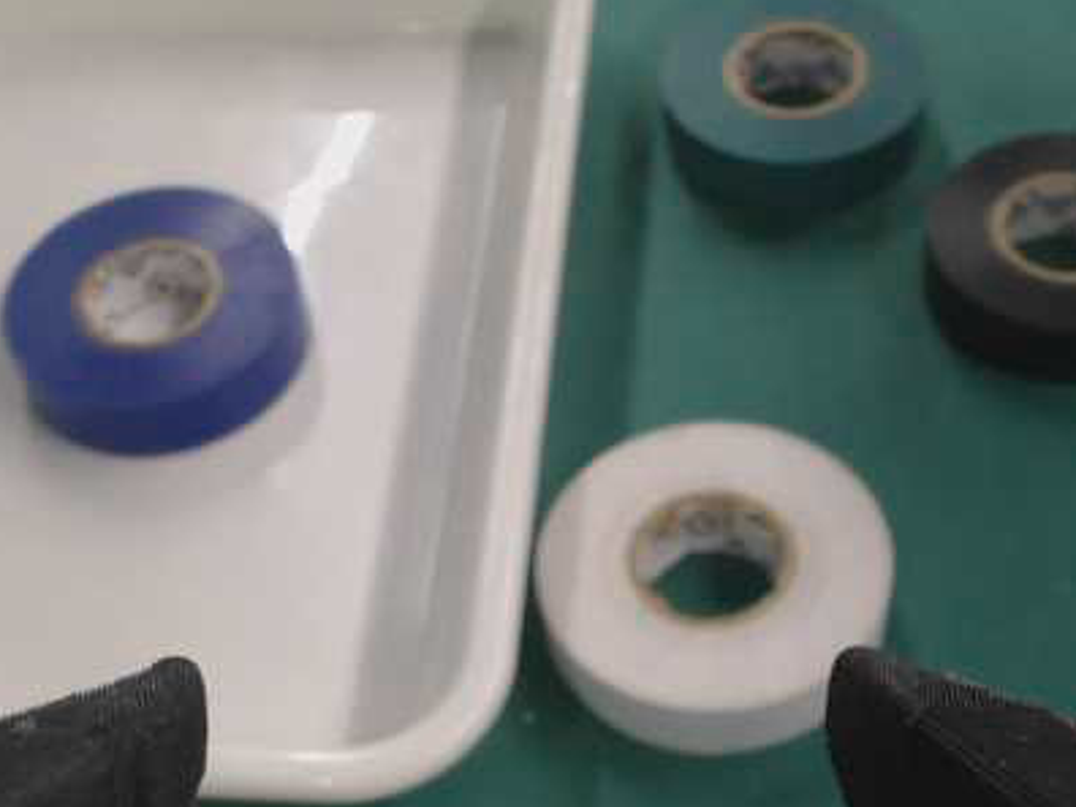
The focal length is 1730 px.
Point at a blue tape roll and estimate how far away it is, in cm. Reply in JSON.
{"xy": [158, 330], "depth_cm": 43.6}
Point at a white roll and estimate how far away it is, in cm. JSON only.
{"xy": [732, 683], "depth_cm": 35.3}
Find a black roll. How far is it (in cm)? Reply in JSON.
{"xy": [1069, 240], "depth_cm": 43.0}
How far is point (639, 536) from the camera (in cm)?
37.9
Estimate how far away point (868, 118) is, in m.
0.442
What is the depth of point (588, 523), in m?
0.381
